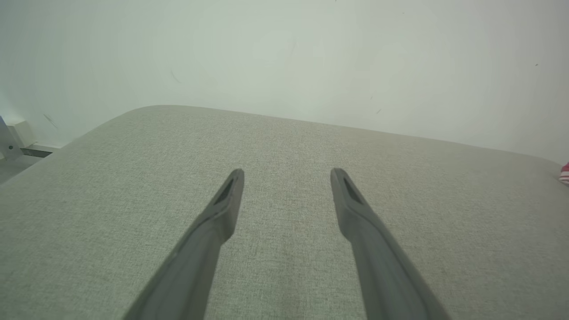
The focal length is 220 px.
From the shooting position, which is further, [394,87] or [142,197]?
[394,87]

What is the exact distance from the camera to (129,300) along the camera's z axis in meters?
0.157

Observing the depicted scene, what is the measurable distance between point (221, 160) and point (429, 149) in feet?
1.286

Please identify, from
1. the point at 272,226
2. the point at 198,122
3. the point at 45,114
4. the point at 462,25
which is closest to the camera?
the point at 272,226

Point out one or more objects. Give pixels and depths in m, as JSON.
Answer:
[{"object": "grey-green cushion", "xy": [133, 186], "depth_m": 0.246}]

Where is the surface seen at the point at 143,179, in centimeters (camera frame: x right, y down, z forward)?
(-16.8, 1.2, 25.7)

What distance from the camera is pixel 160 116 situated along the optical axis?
417 mm

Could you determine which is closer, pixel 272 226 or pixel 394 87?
pixel 272 226

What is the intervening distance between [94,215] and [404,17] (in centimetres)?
69.9

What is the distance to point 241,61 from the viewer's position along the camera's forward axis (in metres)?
0.575

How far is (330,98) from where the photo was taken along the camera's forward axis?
2.024 ft

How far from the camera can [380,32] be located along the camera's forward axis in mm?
524

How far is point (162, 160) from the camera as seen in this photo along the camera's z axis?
0.945 feet

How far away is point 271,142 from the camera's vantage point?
350 mm

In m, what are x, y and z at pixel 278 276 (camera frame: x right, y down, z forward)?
(-0.005, 0.091, 0.184)

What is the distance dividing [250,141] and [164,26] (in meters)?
0.448

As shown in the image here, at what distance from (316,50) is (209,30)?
0.275 meters

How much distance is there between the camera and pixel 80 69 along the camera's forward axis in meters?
0.603
